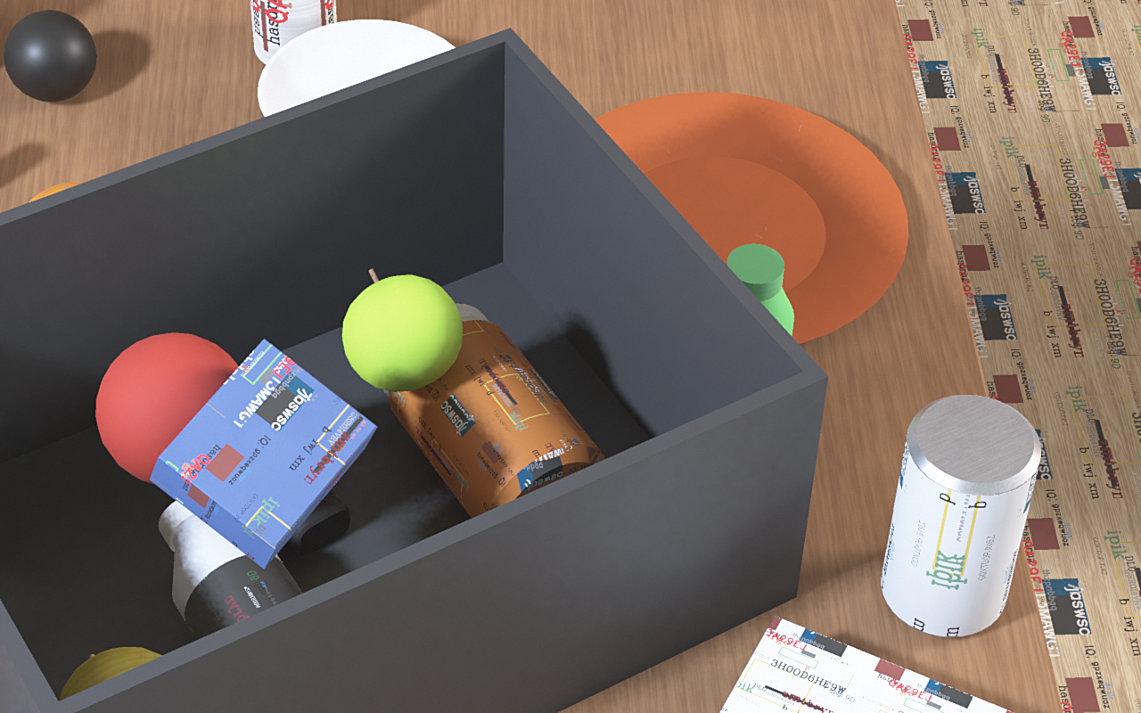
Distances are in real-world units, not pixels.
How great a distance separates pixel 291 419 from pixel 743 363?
22.9cm

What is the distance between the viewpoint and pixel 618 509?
1.197 metres

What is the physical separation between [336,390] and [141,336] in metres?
0.116

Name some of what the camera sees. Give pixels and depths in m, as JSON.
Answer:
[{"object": "ball", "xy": [50, 55], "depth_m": 1.558}, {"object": "can", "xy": [959, 514], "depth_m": 1.253}]

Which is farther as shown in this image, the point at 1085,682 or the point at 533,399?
the point at 1085,682

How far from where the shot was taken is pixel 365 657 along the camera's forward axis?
1165 mm

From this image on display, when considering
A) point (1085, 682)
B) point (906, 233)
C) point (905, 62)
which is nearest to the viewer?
point (906, 233)

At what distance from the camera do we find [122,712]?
109.4cm

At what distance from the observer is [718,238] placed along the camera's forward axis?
152.4cm

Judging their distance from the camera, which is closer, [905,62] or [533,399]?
[533,399]

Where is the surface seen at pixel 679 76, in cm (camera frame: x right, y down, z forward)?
(7.0, -17.9, 163.2)

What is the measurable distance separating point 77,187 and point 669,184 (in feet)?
1.323

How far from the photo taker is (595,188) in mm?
1354

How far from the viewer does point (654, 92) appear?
1620 millimetres

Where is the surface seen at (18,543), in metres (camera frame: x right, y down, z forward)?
(-0.292, 0.099, 1.352)

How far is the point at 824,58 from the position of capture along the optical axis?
64.86 inches

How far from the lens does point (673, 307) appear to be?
1.323 m

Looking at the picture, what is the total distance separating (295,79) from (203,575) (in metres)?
0.419
